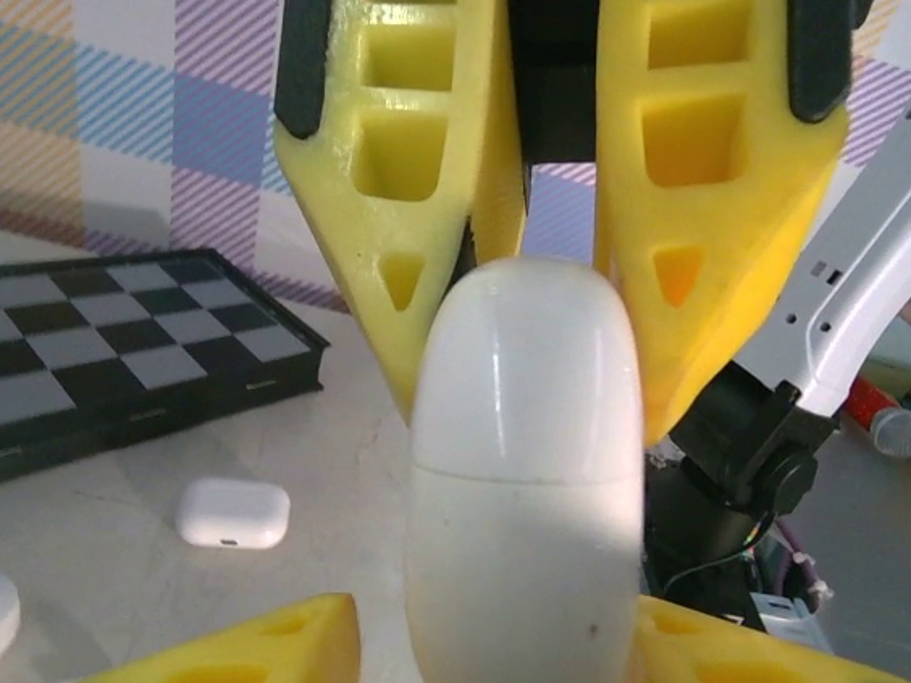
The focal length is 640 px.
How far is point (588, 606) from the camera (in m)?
0.063
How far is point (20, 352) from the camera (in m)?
0.380
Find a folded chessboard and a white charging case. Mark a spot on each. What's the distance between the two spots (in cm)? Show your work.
Folded chessboard: at (113, 346), depth ≈ 41.1 cm
White charging case: at (524, 486), depth ≈ 6.2 cm
Gap across the image ≈ 24.3 cm
Depth gap = 41.1 - 6.2 = 34.9 cm
Distance = sqrt(gap across the image^2 + depth gap^2) = sqrt(24.3^2 + 34.9^2) = 42.5 cm
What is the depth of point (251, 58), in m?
0.577
